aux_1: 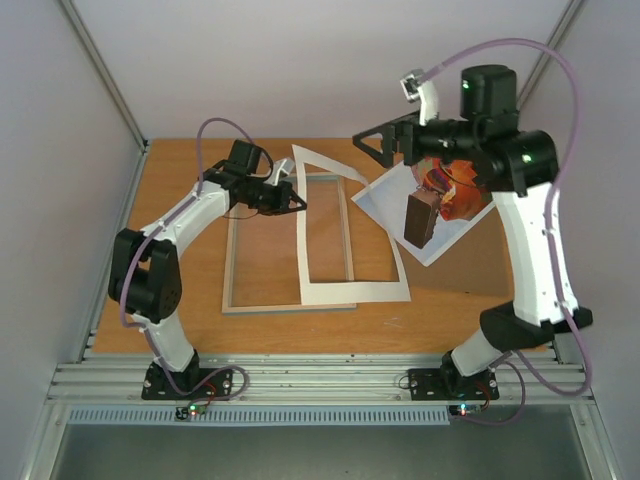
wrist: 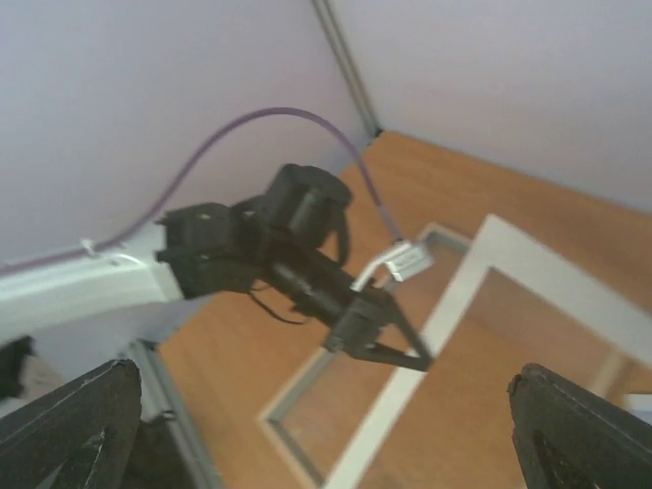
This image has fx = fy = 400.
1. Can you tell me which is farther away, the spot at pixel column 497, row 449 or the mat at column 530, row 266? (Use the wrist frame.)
spot at pixel column 497, row 449
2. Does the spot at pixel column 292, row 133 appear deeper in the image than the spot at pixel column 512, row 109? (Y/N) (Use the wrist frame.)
Y
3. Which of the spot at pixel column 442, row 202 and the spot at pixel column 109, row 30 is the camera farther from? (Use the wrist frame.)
spot at pixel column 442, row 202
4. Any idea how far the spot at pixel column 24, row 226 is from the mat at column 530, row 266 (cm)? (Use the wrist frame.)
74.3
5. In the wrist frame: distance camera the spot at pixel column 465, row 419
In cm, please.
50.6
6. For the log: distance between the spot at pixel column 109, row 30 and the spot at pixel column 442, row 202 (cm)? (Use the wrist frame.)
61.6
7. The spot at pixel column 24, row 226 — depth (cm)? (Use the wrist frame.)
65.3
